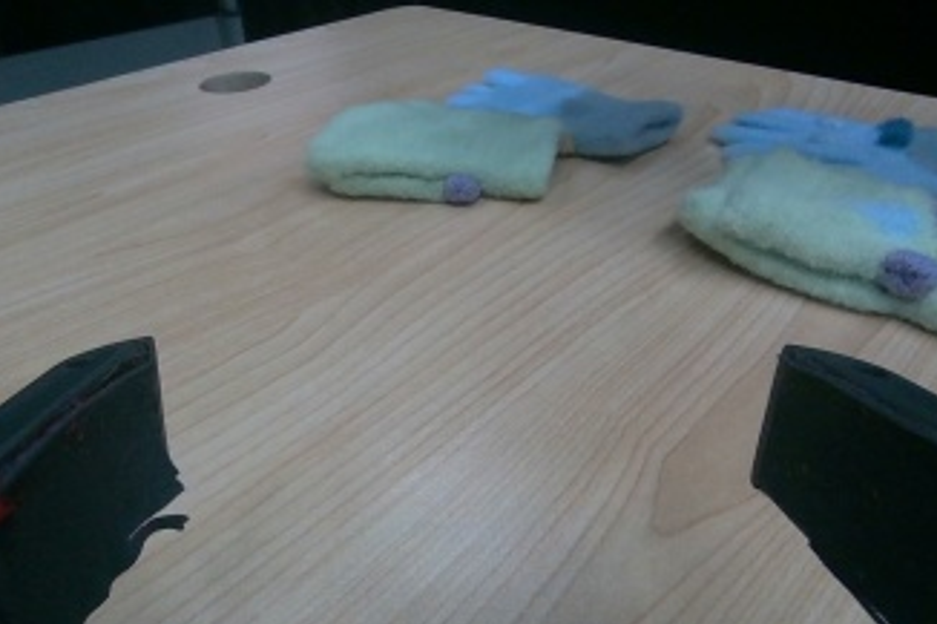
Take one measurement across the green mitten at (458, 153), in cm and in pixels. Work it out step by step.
Physical size ≈ 10.6 cm
Opposite edges: (312, 143), (553, 160)
Apparent size = √((553 − 312)² + (160 − 143)²) = 242 px
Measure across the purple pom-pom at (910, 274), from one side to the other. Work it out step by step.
Physical size ≈ 1.4 cm
Opposite edges: (902, 299), (917, 255)
Apparent size = √((917 − 902)² + (299 − 255)²) = 46 px
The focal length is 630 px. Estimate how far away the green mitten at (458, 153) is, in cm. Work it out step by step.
Distance = focal length × physical size ÷ apparent size = 630 × 10.6 ÷ 242 = 27.6 cm
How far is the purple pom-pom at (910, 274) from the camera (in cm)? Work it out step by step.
Distance = focal length × physical size ÷ apparent size = 630 × 1.4 ÷ 46 = 19.2 cm
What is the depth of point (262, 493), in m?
0.159
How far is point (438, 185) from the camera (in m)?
0.274
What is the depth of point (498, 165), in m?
0.271
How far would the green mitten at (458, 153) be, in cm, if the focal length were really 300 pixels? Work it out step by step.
Distance = focal length × physical size ÷ apparent size = 300 × 10.6 ÷ 242 = 13.1 cm
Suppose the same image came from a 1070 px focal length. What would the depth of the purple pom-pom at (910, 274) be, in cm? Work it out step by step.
Distance = focal length × physical size ÷ apparent size = 1070 × 1.4 ÷ 46 = 32.6 cm
